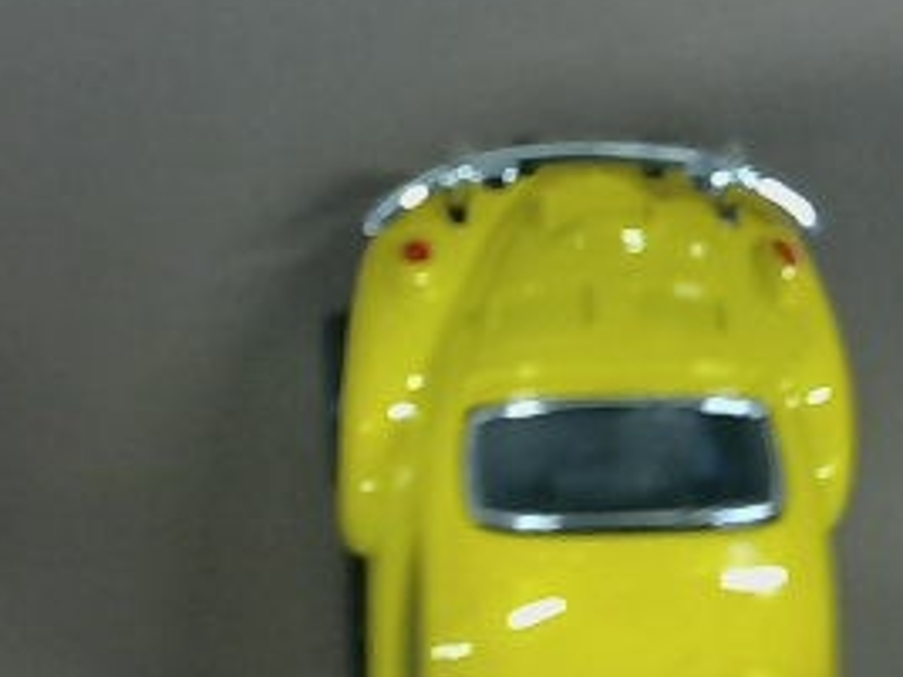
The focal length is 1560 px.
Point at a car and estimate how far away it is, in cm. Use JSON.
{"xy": [591, 463], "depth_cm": 12.8}
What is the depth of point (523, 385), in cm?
12.8
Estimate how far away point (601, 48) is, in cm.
15.0
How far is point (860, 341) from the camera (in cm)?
16.2
